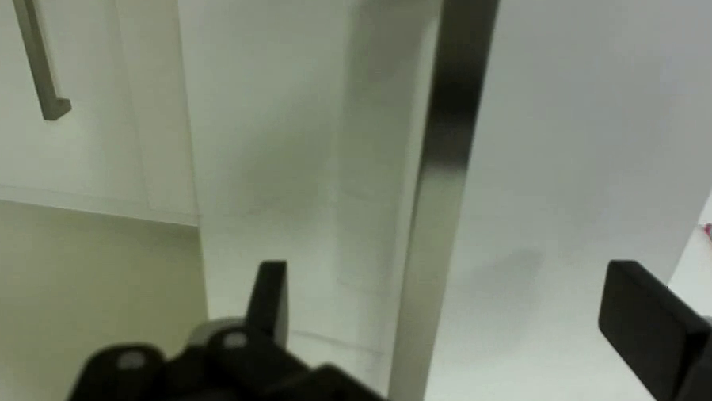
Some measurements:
the camera and the spot at pixel (132, 220) less than 30 centimetres apart? Yes or no?
no
If I'm looking through this camera, how far away is the spot at pixel (135, 144)? Answer in cm.
63.1 centimetres
Which has more distance from the camera: the spot at pixel (126, 399) or the spot at pixel (112, 170)?
the spot at pixel (112, 170)
